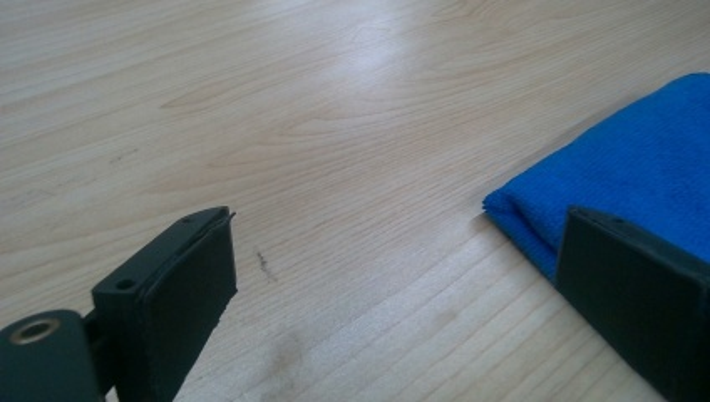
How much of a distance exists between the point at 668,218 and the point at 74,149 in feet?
0.920

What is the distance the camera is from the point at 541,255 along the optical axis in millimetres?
151

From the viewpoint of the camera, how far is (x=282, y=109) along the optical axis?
20.7 cm

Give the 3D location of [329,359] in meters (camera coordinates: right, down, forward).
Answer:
(-0.010, 0.059, 0.136)

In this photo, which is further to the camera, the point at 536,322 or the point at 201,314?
the point at 536,322

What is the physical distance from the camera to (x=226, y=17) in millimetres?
257

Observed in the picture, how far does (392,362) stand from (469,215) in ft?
0.250

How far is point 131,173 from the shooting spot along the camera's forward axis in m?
0.181

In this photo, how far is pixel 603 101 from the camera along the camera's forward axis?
8.59 inches

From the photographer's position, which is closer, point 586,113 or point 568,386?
point 568,386

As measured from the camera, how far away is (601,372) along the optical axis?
136 mm

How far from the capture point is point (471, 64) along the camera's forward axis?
0.234 m

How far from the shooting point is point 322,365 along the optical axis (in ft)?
0.442

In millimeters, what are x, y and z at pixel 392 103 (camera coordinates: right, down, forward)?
(22, -57, 213)

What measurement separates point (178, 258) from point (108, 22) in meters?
0.265

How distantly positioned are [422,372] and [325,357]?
0.120 feet

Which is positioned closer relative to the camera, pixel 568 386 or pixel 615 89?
pixel 568 386

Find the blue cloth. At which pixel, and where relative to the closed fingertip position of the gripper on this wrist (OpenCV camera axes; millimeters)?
(618, 183), offset (102, -15, 39)
